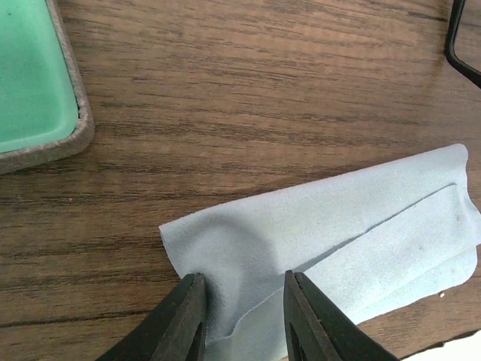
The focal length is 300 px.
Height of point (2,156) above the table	18 mm
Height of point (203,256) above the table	0 mm
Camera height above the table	102 mm
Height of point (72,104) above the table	17 mm
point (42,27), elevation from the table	15 mm
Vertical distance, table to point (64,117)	16 mm
